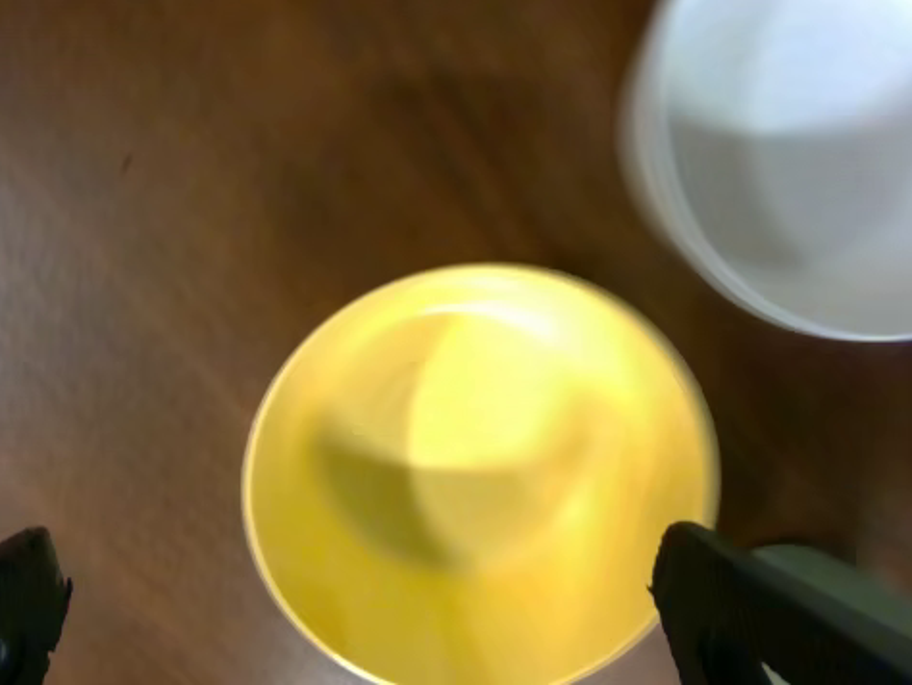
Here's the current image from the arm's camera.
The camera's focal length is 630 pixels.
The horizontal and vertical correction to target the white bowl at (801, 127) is 5.2 inches right and 1.9 inches up.
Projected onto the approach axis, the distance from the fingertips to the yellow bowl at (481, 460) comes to 3.9 inches.
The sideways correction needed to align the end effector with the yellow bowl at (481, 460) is 1.5 inches right.
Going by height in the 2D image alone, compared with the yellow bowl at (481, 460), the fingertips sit lower.
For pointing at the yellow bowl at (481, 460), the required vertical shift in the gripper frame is down.
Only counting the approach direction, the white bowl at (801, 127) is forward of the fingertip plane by 5.0 inches.
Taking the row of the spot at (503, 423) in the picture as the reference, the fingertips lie below it.
